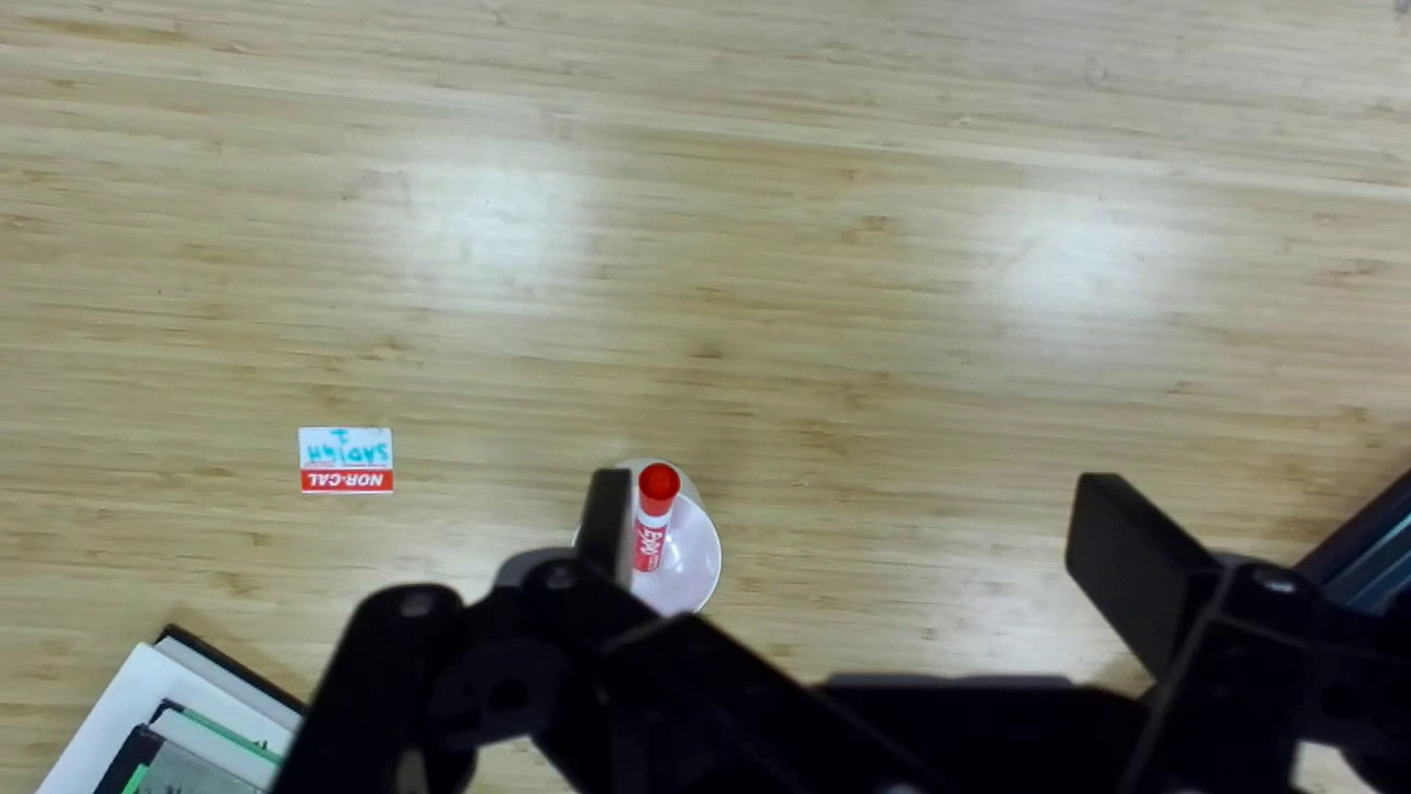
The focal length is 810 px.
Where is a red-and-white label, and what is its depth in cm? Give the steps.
Position in the image: (345, 453)
Endpoints: (300, 460), (391, 460)
Apparent span = 391 - 300 = 91 px
True span: about 5.0 cm
Distance = focal length * true span / apparent span = 810 * 5.0 / 91 = 44.5 cm
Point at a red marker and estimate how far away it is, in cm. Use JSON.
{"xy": [658, 483], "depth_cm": 35.0}
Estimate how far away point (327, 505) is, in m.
0.463
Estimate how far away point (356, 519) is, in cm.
46.6
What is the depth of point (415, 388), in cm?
45.7
